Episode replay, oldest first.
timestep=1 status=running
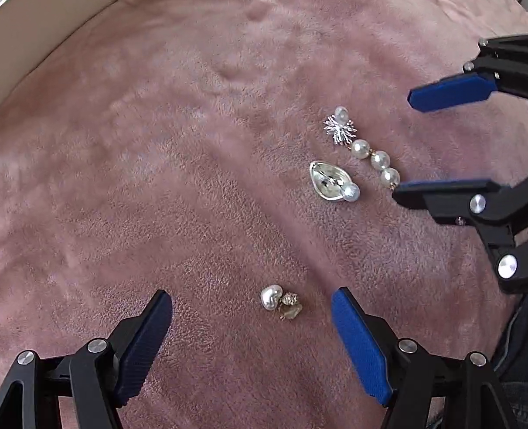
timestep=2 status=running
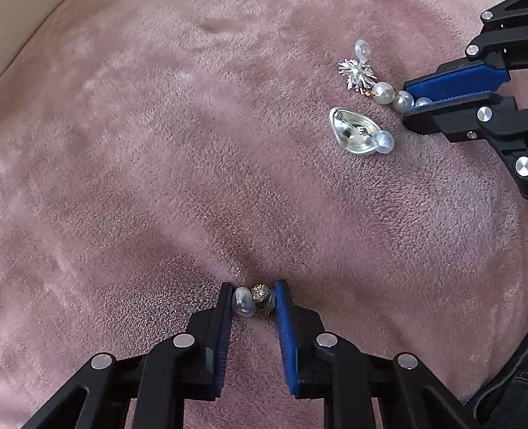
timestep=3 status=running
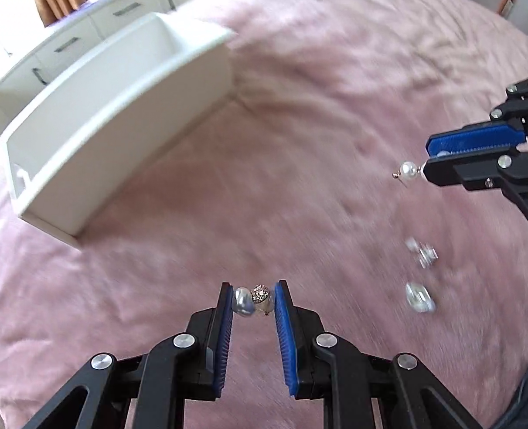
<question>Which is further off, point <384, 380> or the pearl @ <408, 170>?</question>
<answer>the pearl @ <408, 170></answer>
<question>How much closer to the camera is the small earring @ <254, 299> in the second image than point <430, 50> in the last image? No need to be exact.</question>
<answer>22 cm</answer>
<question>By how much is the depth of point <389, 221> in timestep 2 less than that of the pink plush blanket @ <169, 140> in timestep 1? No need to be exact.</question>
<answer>4 cm</answer>
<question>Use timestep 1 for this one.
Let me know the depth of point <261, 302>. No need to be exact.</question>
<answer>approx. 13 cm</answer>
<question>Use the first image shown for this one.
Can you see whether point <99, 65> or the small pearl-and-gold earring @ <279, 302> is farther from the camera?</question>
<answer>point <99, 65></answer>
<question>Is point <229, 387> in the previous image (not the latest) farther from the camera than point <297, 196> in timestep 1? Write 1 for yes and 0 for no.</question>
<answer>0</answer>
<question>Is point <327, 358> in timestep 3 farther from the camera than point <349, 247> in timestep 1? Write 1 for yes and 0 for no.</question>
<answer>0</answer>
